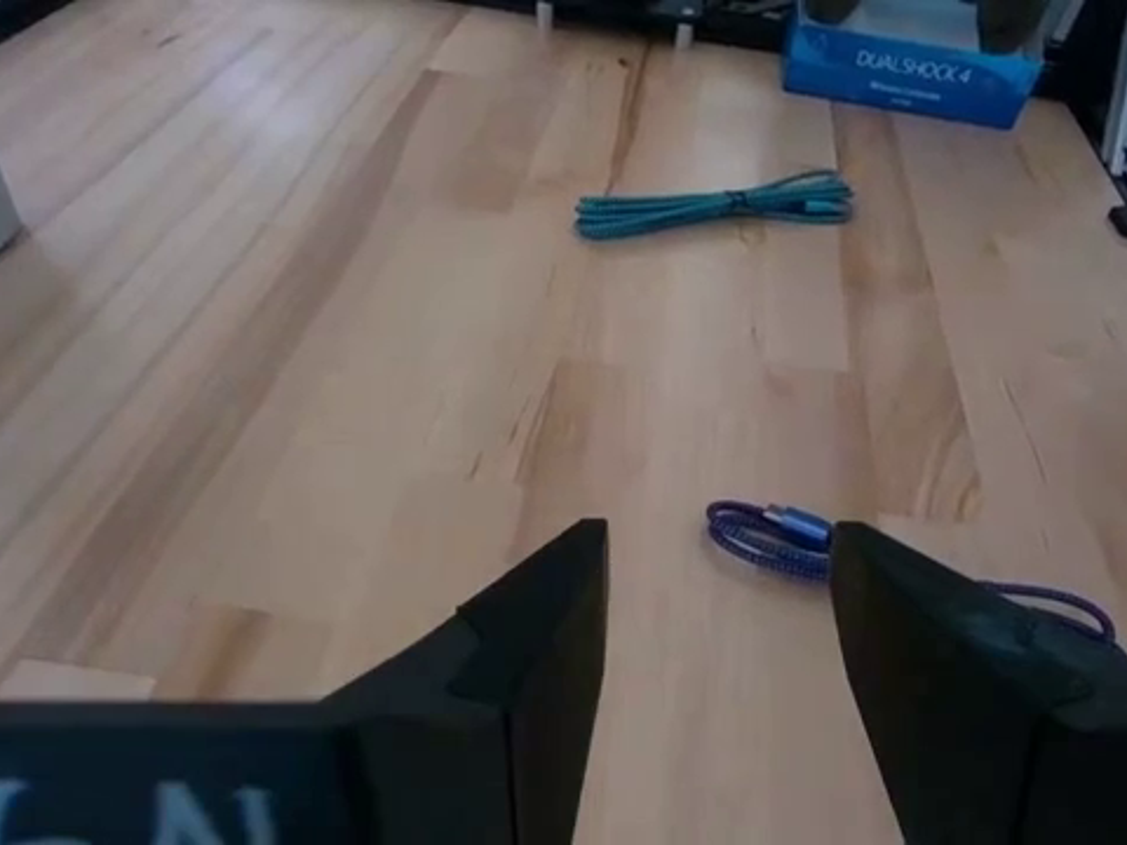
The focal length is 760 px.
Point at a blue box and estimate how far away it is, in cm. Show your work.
Pixel: (898, 59)
Opposite edges: (783, 64), (1041, 64)
Apparent size = 1041 - 783 = 258 px
True size ≈ 18.1 cm
Depth = focal length * true size / apparent size = 760 * 18.1 / 258 = 53.3 cm
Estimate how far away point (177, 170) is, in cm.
40.8
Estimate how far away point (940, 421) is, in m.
0.35
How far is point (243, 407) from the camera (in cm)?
30.6
